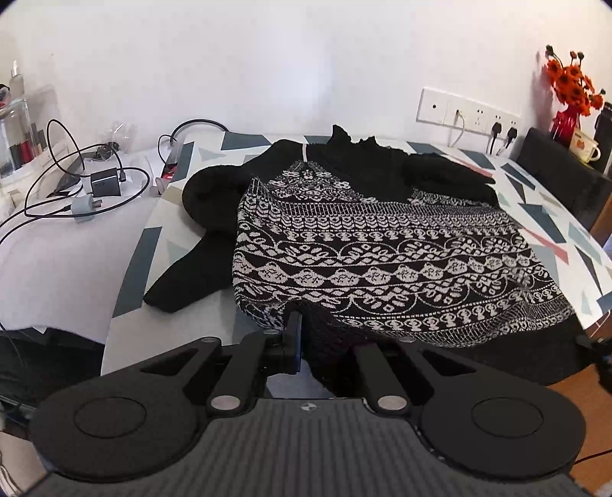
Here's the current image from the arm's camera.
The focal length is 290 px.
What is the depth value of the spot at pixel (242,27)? 48.8 cm
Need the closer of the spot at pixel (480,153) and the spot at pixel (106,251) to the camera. The spot at pixel (106,251)
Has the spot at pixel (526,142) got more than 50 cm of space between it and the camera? Yes
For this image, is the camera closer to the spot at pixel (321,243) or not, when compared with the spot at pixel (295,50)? Yes
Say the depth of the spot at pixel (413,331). 24.8 cm
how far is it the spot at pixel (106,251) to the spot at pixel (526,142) 114.4 cm
